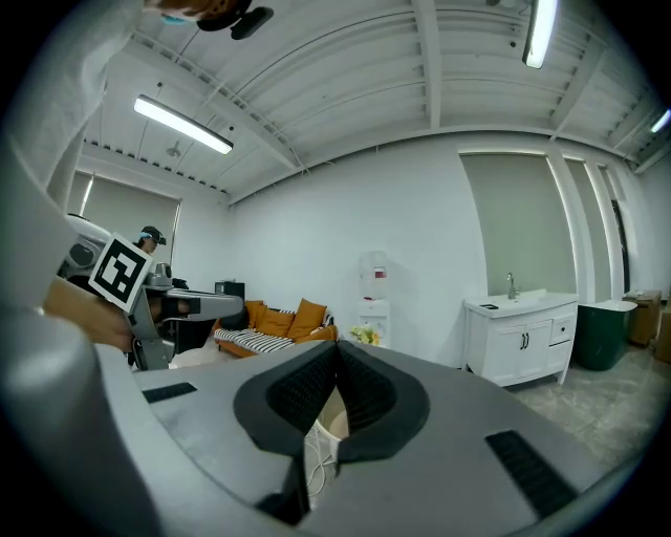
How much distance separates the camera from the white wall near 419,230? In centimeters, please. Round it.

Measured from the camera, the white wall near 419,230 is 152cm away.

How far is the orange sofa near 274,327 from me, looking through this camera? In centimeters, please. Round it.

Looking through the camera, the orange sofa near 274,327 is about 187cm away.

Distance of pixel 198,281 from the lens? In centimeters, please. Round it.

Looking through the camera, pixel 198,281 is about 241cm away.

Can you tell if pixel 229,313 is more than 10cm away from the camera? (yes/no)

Yes

